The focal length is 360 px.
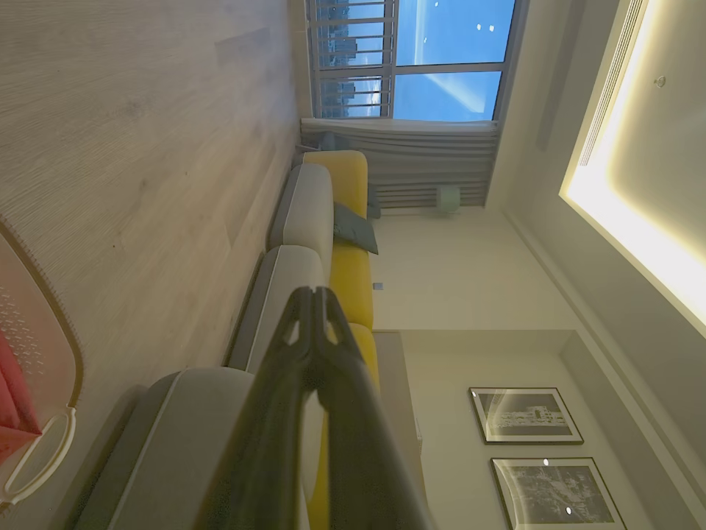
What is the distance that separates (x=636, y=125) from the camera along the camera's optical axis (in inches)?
121.11

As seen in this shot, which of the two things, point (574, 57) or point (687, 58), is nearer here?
point (687, 58)

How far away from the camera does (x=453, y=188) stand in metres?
4.188

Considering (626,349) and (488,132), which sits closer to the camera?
(626,349)

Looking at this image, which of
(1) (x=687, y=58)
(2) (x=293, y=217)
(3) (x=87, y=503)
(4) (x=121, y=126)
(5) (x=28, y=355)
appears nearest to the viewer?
(5) (x=28, y=355)

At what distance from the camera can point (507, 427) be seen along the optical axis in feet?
8.956

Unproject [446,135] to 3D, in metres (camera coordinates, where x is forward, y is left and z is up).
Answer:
(3.970, -1.009, 1.413)

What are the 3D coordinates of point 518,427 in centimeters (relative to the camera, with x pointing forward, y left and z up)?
(272.8, -119.4, -118.5)

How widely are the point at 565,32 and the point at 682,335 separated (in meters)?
2.962

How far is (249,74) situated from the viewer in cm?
183.9

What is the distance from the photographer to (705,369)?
237.0 centimetres

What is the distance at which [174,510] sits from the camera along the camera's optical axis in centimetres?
56.8

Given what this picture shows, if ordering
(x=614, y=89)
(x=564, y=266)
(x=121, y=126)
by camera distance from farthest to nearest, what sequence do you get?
(x=564, y=266), (x=614, y=89), (x=121, y=126)

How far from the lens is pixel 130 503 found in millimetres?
567

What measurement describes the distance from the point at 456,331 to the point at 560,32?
3154mm

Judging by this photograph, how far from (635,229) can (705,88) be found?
108.3cm

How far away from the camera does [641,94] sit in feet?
9.868

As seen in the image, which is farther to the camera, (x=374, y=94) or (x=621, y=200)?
(x=374, y=94)

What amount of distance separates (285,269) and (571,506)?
2.344 meters

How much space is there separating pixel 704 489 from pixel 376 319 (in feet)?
7.258

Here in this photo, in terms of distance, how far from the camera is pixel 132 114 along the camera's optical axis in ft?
2.606

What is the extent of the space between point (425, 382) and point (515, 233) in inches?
85.45

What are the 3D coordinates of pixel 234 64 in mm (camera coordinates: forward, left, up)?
(1559, 544, 916)
